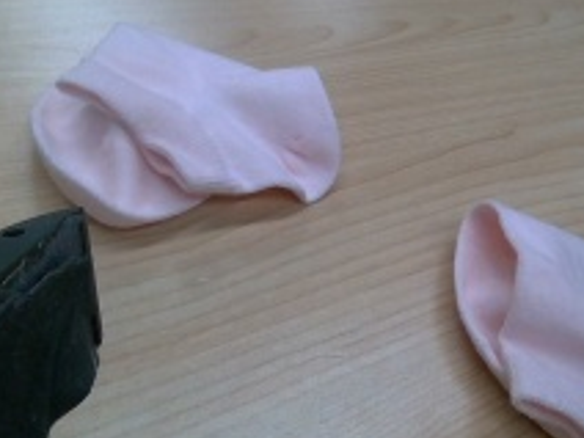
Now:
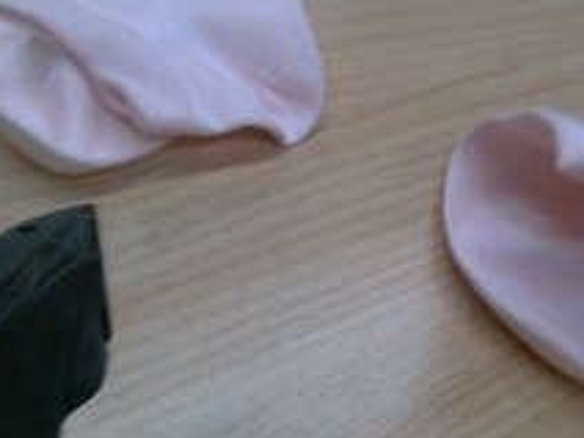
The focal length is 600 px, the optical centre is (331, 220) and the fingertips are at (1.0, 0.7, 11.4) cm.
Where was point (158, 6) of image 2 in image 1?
[196, 81]
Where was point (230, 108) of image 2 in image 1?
[258, 171]
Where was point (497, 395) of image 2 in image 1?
[493, 428]
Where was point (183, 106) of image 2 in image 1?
[218, 168]
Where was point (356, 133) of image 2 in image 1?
[368, 192]
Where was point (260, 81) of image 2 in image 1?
[283, 146]
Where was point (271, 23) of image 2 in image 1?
[294, 95]
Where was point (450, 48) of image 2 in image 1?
[452, 114]
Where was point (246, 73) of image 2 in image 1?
[271, 139]
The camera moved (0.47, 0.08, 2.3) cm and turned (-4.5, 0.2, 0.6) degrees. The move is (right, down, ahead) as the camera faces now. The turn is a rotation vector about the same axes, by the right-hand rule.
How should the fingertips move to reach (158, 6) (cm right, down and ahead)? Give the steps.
In image 1: (196, 81)
Lens distortion: small
Without the rotation = (196, 81) rotated by (4.5, -0.2, -0.6) degrees = (189, 32)
Shift in x = 189 - 158 = 31 px
Pixels from centre = 189 - 331 = -142 px
Depth = (focal length * move right - pixels from centre * move ahead) / shift = (600 * 0.47 - (-142) * 2.3) / 31 = (282 - (-326.6)) / 31 = 608.6 / 31 = 19.6 cm
Right of the camera = (x - centre x) * depth / focal length = (158 - 331) * 19.6 / 600 = -5.7 cm
Down from the camera = (y - centre y) * depth / focal length = (6 - 220) * 19.6 / 600 = -7.0 cm
Offset = (right, down, depth) - fingertips = (-5.7, -7.0, 19.6) - (1.0, 0.7, 11.4) = (-6.7, -7.7, 8.2) cm
Would the fingertips close on that exact spot? no
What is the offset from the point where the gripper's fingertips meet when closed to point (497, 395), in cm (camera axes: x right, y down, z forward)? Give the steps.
In image 1: (493, 428)
Lens distortion: small
Without the rotation = (493, 428) rotated by (4.5, -0.2, -0.6) degrees = (489, 375)
Shift in y = 375 - 395 = -20 px
Pixels from centre = 375 - 220 = 155 px
Depth = (focal length * move down - pixels from centre * move ahead) / shift = (600 * 0.08 - 155 * 2.3) / (-20) = (48 - 356.5) / (-20) = -308.5 / (-20) = 15.4 cm
Right of the camera = (x - centre x) * depth / focal length = (497 - 331) * 15.4 / 600 = 4.3 cm
Down from the camera = (y - centre y) * depth / focal length = (395 - 220) * 15.4 / 600 = 4.5 cm
Offset = (right, down, depth) - fingertips = (4.3, 4.5, 15.4) - (1.0, 0.7, 11.4) = (3.3, 3.8, 4.0) cm
Would the fingertips close on that exact spot? no
